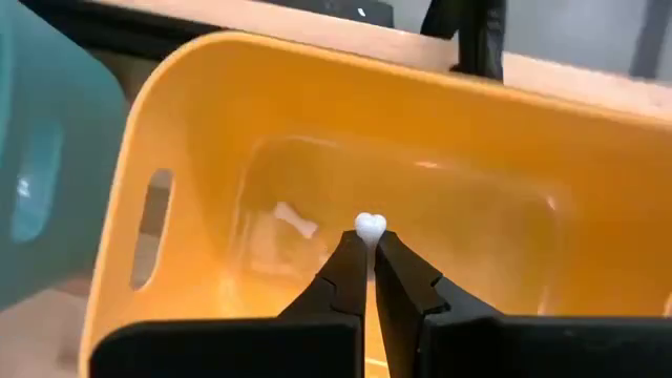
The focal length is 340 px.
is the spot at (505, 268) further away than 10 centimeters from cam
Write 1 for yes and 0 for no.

1

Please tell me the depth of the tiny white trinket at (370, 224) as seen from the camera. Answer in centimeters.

10.4 centimeters

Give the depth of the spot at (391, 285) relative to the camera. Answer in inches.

3.1 inches

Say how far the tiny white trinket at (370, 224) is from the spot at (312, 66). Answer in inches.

2.2 inches

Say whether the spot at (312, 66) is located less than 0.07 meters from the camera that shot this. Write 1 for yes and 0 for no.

0

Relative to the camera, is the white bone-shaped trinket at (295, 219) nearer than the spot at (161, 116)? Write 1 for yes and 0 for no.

0

